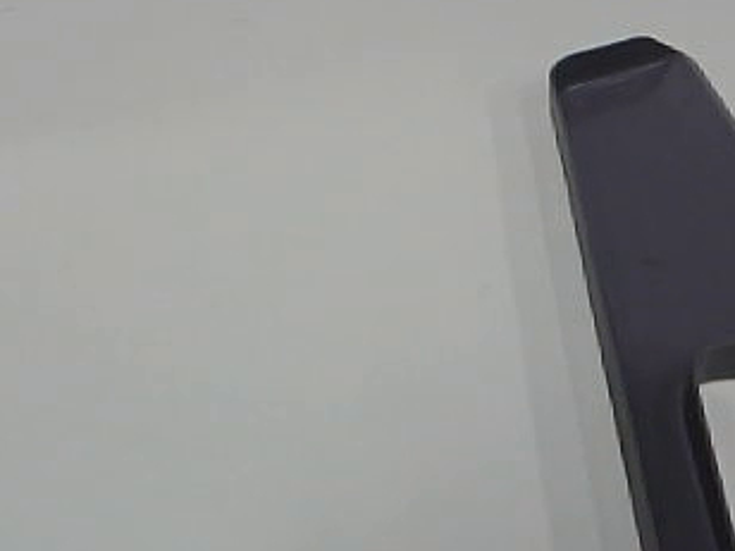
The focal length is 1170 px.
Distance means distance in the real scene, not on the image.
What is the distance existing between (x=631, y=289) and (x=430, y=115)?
144mm

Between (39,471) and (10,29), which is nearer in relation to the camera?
(39,471)

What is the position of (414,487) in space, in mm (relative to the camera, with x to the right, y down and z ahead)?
(17, 78, 432)

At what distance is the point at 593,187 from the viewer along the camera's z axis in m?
0.543

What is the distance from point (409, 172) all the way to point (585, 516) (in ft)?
0.647

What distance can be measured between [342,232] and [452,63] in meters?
0.136

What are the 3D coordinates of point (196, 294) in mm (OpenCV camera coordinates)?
(-73, 8, 505)

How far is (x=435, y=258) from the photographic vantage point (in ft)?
1.689

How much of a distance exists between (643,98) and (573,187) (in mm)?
84

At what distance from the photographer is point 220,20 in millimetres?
647

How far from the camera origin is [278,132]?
578 mm

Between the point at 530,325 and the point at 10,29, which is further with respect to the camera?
the point at 10,29

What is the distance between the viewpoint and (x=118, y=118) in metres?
0.592

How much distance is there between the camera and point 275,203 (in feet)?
1.781

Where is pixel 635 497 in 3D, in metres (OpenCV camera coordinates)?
(0.097, 0.080, 0.424)

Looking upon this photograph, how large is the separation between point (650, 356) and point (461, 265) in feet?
0.296

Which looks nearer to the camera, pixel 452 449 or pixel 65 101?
pixel 452 449

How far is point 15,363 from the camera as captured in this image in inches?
18.98

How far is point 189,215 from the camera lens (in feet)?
1.769

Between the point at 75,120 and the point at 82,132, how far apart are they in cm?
1.1

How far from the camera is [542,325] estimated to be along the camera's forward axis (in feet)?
1.593
